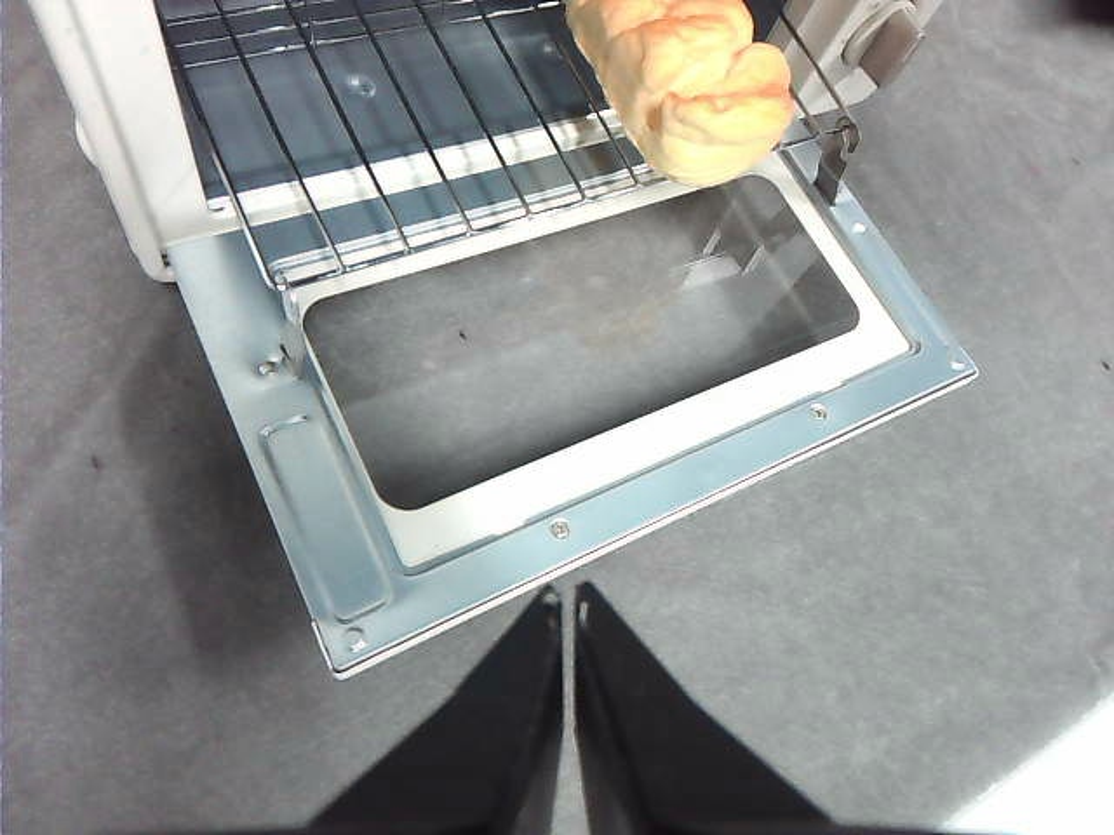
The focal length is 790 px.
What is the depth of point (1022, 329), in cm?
42.7
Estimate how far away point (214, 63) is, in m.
0.346
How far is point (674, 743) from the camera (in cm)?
7.6
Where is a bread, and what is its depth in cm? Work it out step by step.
Pixel: (698, 94)
Edge pixels: (615, 108), (752, 32)
Size in the image = √((752 − 615)² + (108 − 32)²) = 157 px
Physical size ≈ 5.4 cm
Depth = focal length × physical size ÷ size in the image = 790 × 5.4 ÷ 157 = 27.2 cm
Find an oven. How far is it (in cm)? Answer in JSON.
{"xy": [500, 348], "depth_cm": 34.6}
